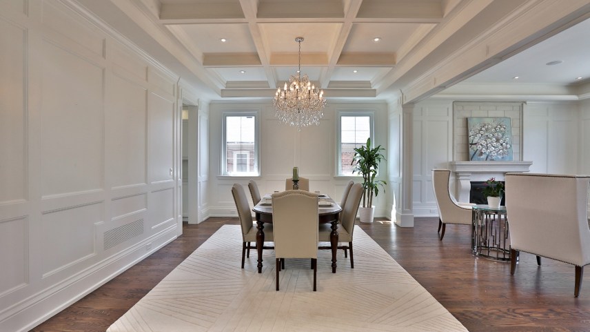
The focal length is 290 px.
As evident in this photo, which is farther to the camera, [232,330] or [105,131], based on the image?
[105,131]

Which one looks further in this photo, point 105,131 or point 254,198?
point 254,198

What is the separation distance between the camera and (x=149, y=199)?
12.9ft

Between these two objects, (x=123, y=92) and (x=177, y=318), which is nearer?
(x=177, y=318)

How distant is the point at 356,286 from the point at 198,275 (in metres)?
1.69

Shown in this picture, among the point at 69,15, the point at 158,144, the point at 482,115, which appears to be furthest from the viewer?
the point at 482,115

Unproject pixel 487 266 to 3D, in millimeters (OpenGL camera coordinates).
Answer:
(2340, -1222, -3520)

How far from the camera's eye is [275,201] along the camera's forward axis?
9.09ft

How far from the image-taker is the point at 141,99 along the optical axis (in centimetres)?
373

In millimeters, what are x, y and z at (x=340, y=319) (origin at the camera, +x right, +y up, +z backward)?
(362, -1215, -2291)

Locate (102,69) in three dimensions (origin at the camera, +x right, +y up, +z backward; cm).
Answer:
(-197, 99, -296)

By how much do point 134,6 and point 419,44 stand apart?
3.37 meters

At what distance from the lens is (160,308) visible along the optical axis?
2430 millimetres

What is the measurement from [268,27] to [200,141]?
10.4 feet

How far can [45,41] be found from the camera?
2.30 metres

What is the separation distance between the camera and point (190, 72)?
4.51 metres

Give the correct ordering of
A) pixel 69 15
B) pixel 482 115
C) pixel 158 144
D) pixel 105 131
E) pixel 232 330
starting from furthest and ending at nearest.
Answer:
1. pixel 482 115
2. pixel 158 144
3. pixel 105 131
4. pixel 69 15
5. pixel 232 330

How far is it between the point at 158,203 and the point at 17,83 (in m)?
2.44

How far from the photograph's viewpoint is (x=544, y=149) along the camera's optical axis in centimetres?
666

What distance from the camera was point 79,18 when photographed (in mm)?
2652

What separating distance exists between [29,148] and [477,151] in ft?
24.4

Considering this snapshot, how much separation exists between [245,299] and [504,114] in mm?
6928

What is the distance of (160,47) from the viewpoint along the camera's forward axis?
3.53m
